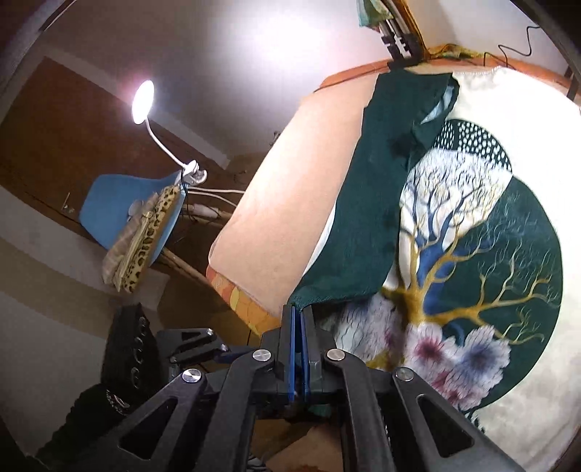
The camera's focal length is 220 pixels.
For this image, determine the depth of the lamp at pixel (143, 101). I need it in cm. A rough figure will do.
33cm
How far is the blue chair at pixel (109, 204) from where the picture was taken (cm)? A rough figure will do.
72cm
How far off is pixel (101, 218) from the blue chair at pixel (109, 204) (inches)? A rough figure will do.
3in
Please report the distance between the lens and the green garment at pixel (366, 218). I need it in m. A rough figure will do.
0.22m
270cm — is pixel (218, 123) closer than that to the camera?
yes
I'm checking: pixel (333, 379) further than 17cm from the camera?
no
